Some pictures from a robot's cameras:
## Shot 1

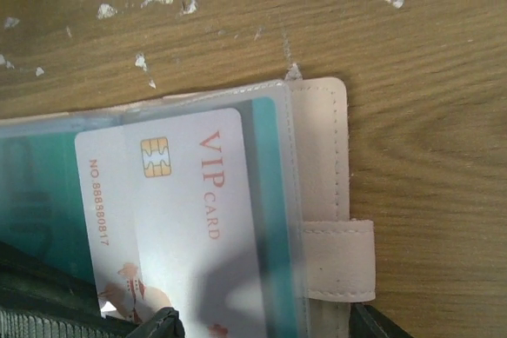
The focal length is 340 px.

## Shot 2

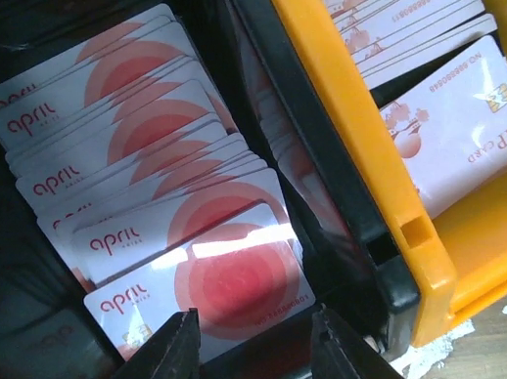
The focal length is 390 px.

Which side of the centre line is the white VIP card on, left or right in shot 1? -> Left.
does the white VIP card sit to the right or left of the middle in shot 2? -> Right.
